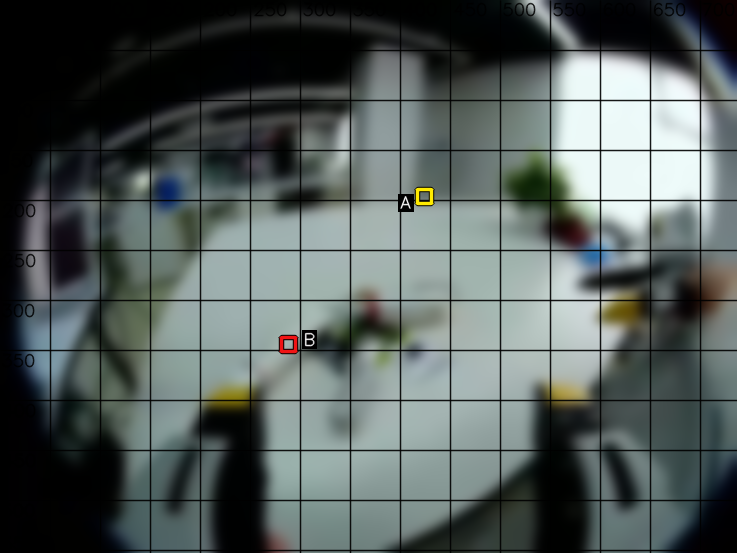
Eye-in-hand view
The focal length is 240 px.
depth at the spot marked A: 358.4 centimeters
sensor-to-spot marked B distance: 28.5 centimeters
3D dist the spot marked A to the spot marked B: 365.0 centimeters
